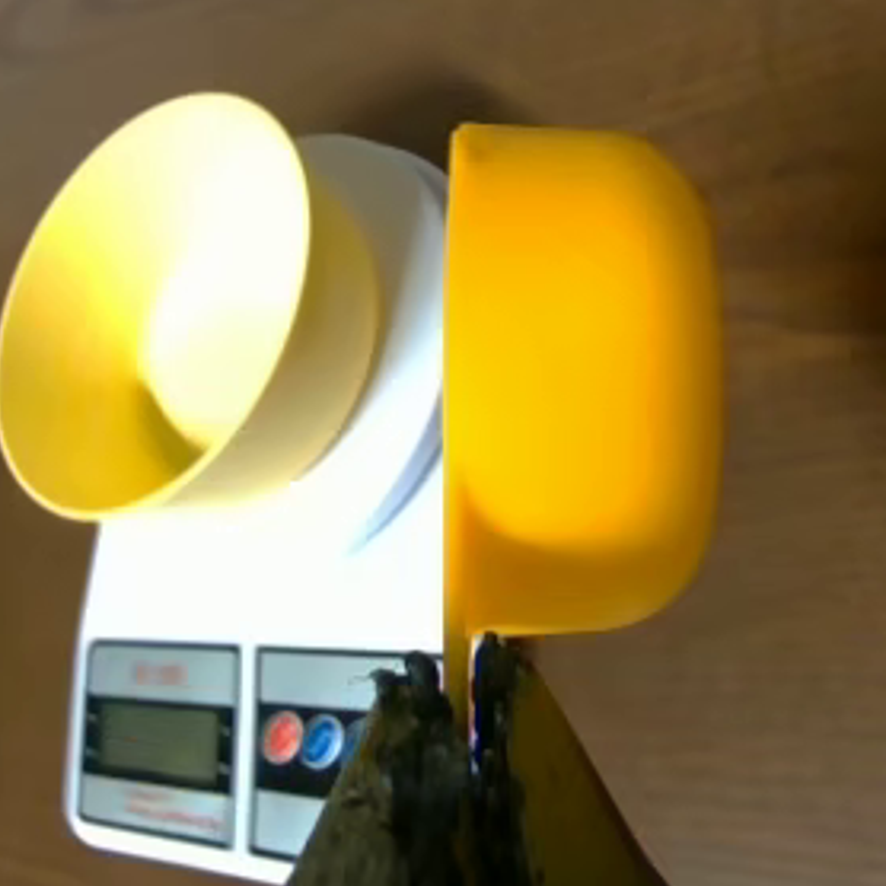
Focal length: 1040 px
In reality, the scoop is 1 inch wide.
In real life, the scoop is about 2 inches long.
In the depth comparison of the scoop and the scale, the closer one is the scoop.
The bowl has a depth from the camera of 13 inches.
